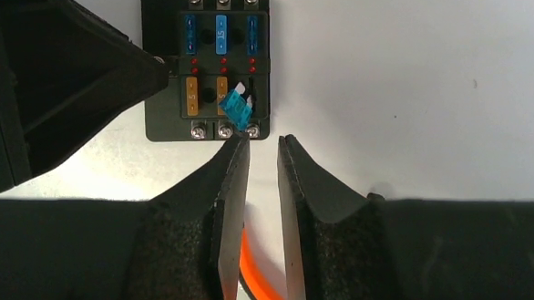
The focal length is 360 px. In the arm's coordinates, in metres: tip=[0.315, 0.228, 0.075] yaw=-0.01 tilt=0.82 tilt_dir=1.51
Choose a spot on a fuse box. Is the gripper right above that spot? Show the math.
Fuse box: at (208, 64)
Where the gripper would land: (255, 126)
Offset right in the image ~ -0.024 m
Offset up in the image ~ 0.034 m
Image right, in the arm's axes = (cos(yaw), sin(yaw)) = (cos(-0.01), sin(-0.01)) = (1.000, -0.010)
Image up, in the arm's axes = (-sin(yaw), cos(yaw)) = (0.010, 1.000)
Move = offset right * image right + offset up * image up = -0.024 * (1.000, -0.010) + 0.034 * (0.010, 1.000) = (-0.024, 0.034) m
Target = tip + move = (0.315, 0.228) + (-0.024, 0.034) = (0.291, 0.262) m
Distance to move = sqrt((-0.024)**2 + 0.034**2) = 0.042 m
Lined up (within 0.02 m)? 0.042 >= 0.02, so no
